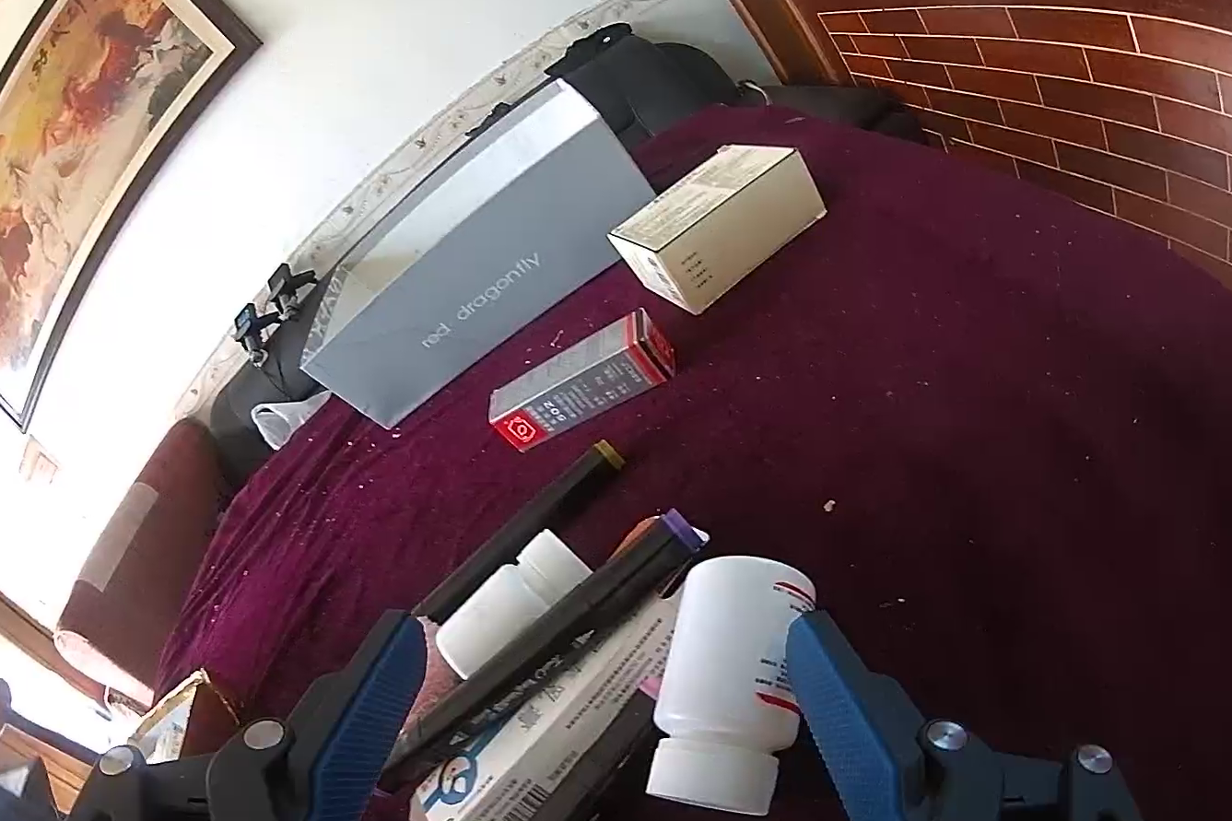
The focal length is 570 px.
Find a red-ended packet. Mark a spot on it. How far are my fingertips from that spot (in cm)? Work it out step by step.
Where the fingertips would meet: pixel (607, 629), depth ~ 12.9 cm
Red-ended packet: pixel (582, 393), depth ~ 27.4 cm
Forward = object depth - fingertip depth = 27.4 - 12.9 = 14.5 cm
Right of the fingertips ~ -1.1 cm
Down from the fingertips ~ -7.5 cm
Total distance = sqrt(forward**2 + right**2 + down**2) = sqrt(14.5**2 + (-1.1)**2 + (-7.5)**2) = 16.4 cm
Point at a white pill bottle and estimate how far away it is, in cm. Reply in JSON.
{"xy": [730, 679], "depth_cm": 12.2}
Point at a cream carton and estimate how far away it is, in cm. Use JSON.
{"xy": [716, 228], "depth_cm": 26.4}
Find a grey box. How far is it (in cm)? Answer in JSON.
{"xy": [486, 264], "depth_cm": 36.7}
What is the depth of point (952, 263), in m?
0.194
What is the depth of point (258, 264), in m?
1.471
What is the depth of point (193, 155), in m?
1.206
